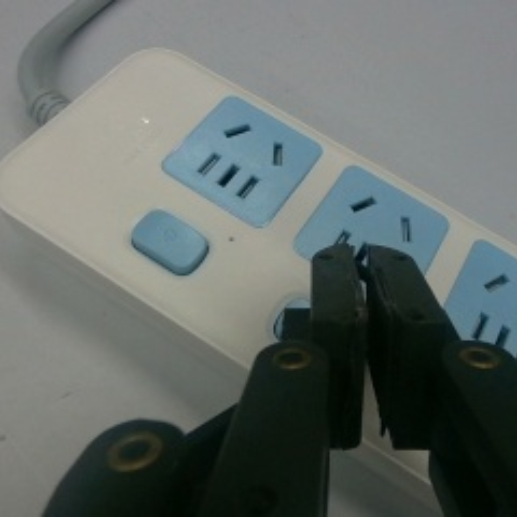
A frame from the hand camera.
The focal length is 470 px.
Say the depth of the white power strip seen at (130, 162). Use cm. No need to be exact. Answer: The depth is 12 centimeters.
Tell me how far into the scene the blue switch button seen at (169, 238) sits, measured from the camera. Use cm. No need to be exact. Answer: I'd estimate 12 centimeters.
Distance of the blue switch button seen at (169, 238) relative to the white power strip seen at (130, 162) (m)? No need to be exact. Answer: Close to 0.03 meters.
